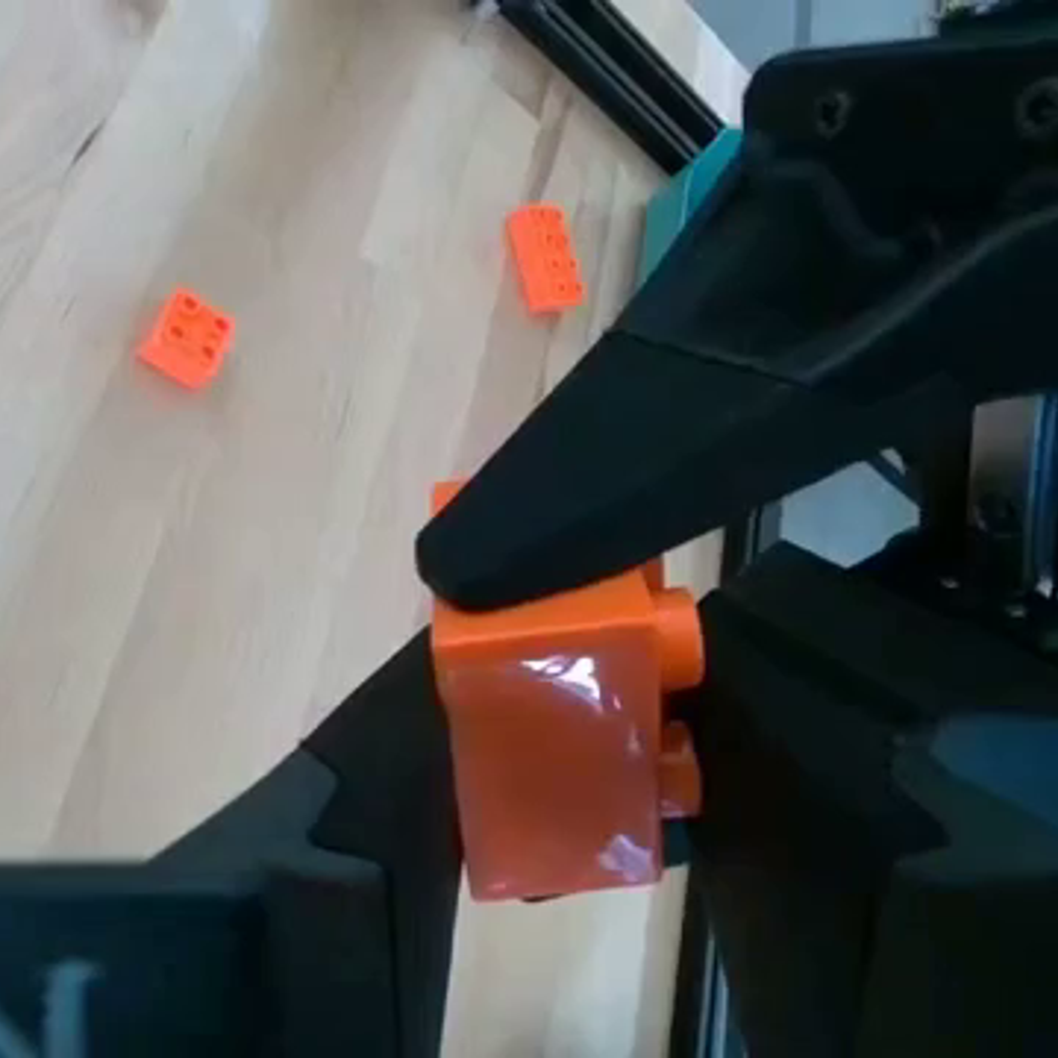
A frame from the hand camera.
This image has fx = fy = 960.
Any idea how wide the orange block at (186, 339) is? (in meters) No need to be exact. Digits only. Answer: 0.03
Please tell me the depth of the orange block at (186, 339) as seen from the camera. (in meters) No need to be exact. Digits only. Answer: 0.43
